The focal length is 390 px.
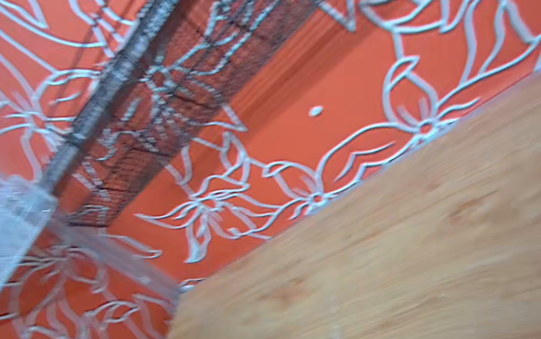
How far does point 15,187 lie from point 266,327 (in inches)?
21.29

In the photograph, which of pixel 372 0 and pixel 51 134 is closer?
pixel 372 0

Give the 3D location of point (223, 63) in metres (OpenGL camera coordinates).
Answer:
(-0.066, 0.140, -0.603)

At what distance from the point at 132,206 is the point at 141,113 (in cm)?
25.1

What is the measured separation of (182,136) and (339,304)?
0.38 m

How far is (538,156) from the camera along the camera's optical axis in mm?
413

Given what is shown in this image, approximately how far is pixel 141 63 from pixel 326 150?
316mm

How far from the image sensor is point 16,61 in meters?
0.69

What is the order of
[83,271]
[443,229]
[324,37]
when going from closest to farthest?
[443,229] → [324,37] → [83,271]

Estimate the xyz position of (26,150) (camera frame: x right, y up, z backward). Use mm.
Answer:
(-474, 28, -809)

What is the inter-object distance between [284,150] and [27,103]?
456 millimetres

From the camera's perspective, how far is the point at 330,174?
0.71 metres

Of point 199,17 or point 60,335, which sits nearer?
point 199,17

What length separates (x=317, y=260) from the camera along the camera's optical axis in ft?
2.04

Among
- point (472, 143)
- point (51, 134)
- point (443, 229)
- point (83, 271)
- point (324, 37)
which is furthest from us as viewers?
point (83, 271)

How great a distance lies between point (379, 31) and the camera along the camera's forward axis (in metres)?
0.55

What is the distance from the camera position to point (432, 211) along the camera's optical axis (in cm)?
48.7

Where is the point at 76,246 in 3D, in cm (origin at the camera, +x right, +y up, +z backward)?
(-45.2, -17.5, -93.0)

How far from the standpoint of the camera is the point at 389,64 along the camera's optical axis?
570mm

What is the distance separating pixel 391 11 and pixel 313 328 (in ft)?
1.35

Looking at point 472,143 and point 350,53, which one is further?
point 350,53

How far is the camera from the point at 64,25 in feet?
2.07

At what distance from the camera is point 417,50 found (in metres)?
0.55
